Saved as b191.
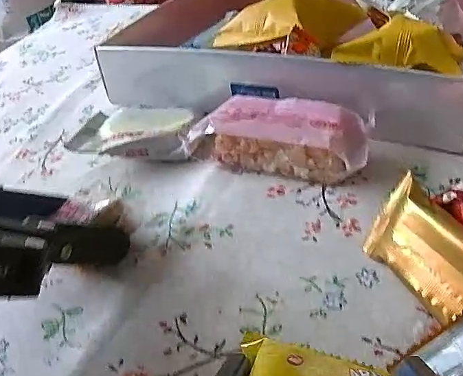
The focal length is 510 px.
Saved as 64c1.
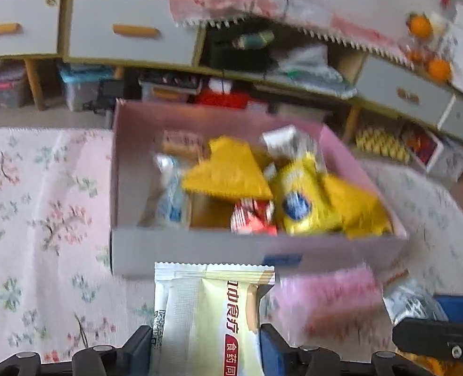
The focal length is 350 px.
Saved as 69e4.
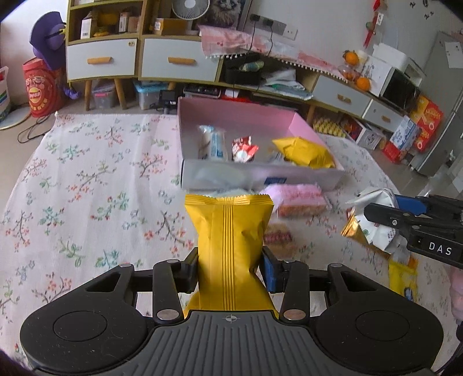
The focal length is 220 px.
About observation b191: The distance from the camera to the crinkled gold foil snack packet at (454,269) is 16.9 centimetres.
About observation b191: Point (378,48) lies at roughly 25.8 centimetres from the camera.
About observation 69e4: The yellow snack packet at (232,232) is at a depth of 12.9 centimetres.
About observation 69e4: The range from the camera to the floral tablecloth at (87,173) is 24.6 centimetres.
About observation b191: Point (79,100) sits 39.4 centimetres from the camera.
